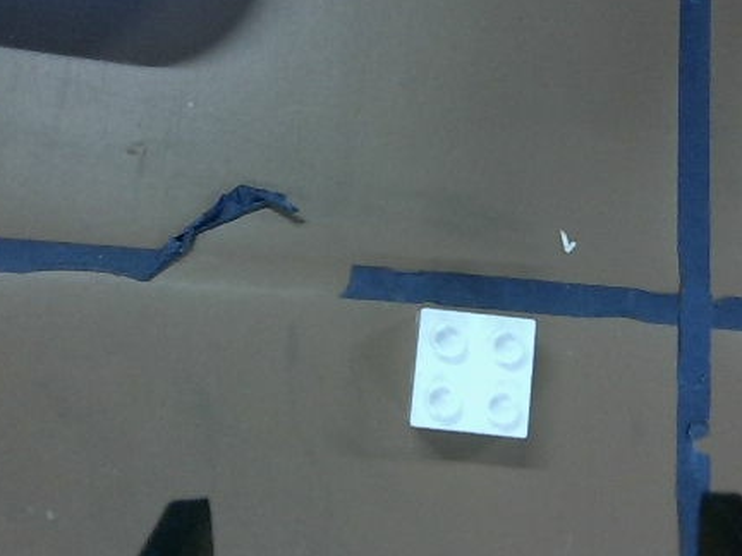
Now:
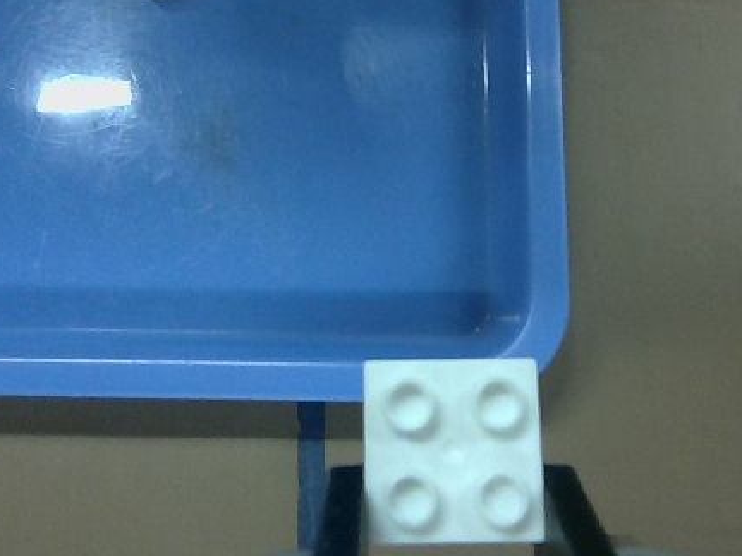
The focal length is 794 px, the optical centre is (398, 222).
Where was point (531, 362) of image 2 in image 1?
moved
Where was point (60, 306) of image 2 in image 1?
out of view
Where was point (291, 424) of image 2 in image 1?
out of view
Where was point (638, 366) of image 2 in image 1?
[342, 4]
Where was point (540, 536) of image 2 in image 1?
on the gripper
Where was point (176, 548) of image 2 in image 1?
out of view
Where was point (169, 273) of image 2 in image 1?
out of view
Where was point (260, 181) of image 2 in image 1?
out of view
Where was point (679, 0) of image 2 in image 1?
out of view
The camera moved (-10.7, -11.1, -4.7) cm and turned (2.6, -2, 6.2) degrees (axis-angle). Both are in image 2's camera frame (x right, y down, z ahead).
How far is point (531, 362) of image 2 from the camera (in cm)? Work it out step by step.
In image 1: it moved, so can't triangulate
Depth by eye: about 14.6 cm
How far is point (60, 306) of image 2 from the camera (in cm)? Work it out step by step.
In image 1: out of view, so can't triangulate
Depth by eye: about 31.0 cm
